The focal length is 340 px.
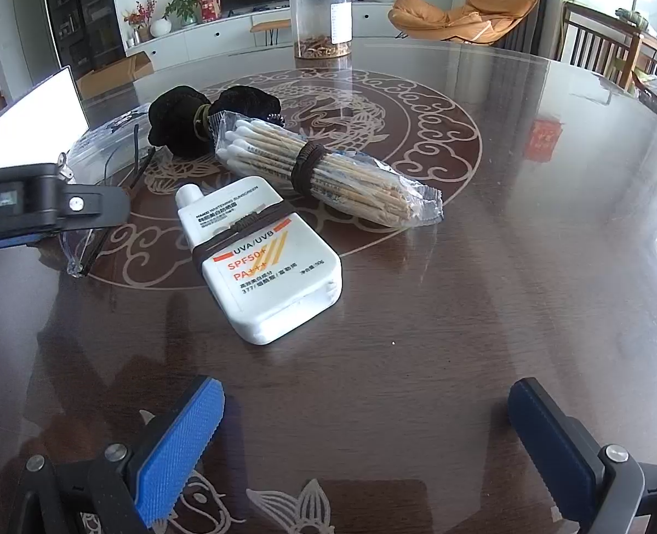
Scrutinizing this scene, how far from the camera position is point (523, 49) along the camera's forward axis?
6.264 feet

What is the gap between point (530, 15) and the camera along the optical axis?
5.626ft

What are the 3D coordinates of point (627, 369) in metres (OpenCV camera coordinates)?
(0.147, 0.050, 0.113)

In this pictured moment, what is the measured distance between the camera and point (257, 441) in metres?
0.116

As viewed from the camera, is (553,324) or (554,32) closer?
(553,324)

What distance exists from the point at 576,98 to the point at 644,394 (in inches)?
18.11

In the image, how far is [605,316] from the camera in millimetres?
135

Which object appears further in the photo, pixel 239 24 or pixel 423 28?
pixel 239 24

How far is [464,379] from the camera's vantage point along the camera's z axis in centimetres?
12.6

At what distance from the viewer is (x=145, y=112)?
0.267 metres

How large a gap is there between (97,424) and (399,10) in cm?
240.4

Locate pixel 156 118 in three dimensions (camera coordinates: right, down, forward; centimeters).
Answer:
(-15.0, -12.8, 24.5)

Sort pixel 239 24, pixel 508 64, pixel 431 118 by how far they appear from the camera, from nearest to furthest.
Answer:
pixel 431 118
pixel 508 64
pixel 239 24

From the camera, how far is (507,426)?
4.30 inches

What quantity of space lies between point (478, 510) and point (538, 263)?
0.432 ft

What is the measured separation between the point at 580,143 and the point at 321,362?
0.330m

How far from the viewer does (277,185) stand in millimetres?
193

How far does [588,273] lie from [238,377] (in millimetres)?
195

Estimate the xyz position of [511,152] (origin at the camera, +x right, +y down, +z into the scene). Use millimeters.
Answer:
(148, -97, 239)

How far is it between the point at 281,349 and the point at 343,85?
0.316 m

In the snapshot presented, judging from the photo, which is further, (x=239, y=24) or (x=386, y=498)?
(x=239, y=24)

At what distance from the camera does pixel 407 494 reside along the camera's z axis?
98mm

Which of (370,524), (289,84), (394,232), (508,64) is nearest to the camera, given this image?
(370,524)
